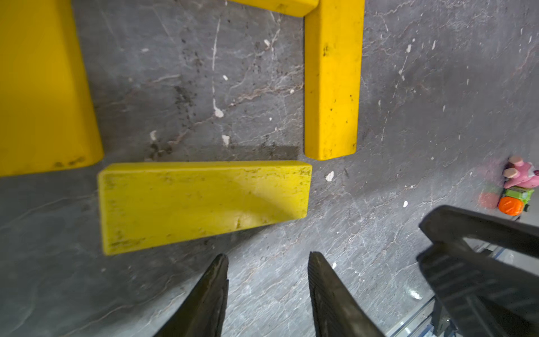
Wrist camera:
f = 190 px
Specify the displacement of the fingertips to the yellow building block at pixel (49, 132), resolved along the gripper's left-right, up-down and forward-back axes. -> Go 6.2 centimeters left, 7.1 centimeters up and 1.2 centimeters back.
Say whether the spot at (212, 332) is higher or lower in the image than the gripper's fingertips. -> The spot at (212, 332) is lower in the image.
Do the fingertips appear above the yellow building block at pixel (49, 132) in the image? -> No.
